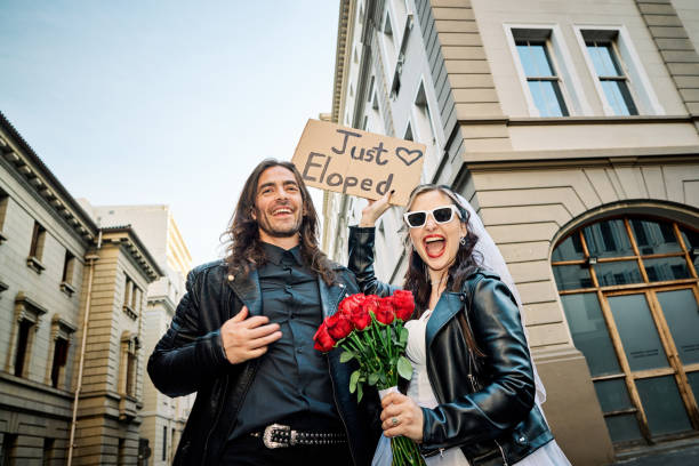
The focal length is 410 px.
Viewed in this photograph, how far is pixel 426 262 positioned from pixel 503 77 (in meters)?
7.04

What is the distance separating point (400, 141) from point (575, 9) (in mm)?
8279

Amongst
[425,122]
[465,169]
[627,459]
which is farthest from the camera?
[425,122]

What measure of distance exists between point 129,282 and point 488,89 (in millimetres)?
23188

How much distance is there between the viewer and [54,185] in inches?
666

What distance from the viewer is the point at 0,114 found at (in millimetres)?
13195

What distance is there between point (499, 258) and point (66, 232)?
836 inches

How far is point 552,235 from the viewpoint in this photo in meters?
6.96

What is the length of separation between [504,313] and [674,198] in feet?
25.2

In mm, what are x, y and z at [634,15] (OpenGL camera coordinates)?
(6352, 4850, -9102)

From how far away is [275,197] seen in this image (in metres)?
2.54

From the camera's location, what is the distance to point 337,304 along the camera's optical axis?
225 centimetres

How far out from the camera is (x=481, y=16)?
8625 mm

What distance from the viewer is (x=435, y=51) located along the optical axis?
8.51m

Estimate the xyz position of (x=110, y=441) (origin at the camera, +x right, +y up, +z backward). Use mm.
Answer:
(-11317, -9859, -19312)

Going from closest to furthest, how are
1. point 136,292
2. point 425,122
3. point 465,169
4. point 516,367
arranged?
1. point 516,367
2. point 465,169
3. point 425,122
4. point 136,292

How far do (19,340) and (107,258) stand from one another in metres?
6.99

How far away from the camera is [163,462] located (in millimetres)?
30391

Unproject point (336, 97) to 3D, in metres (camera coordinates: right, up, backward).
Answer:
(-0.75, 7.69, -23.20)

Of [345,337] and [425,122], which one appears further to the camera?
[425,122]

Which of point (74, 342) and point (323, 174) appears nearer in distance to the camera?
point (323, 174)

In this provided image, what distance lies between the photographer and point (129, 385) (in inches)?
902
